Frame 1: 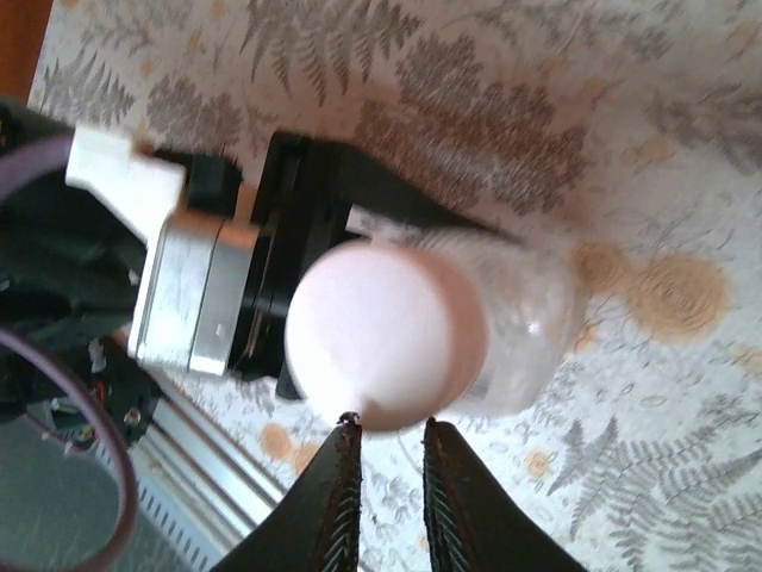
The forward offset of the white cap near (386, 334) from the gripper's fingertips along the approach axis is 0.6 cm.
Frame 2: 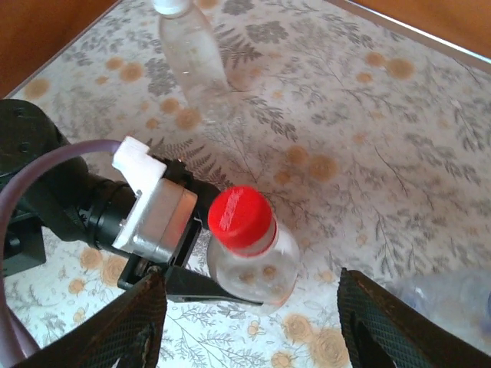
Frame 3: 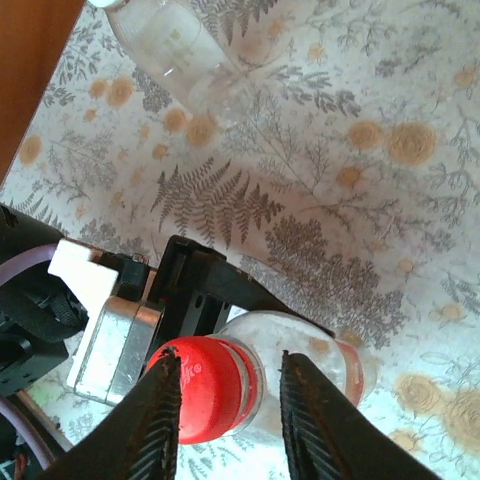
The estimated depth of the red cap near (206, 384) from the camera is 11.0 cm.
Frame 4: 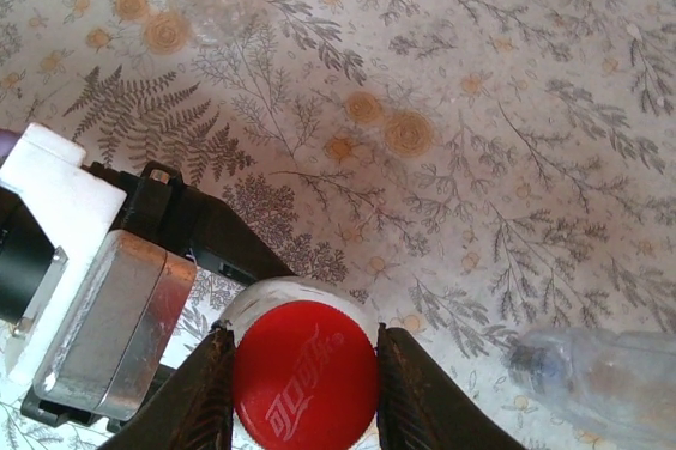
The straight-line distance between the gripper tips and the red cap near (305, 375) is 0.6 cm.
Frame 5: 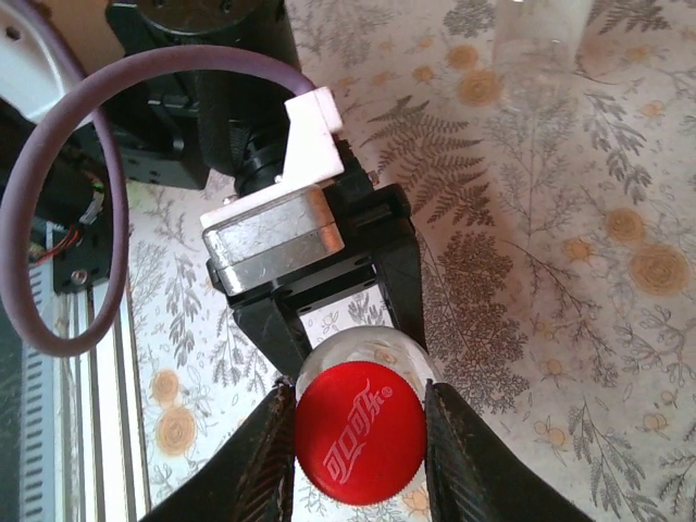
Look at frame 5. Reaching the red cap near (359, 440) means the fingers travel 0.0 cm right, 0.1 cm down and 0.8 cm back.
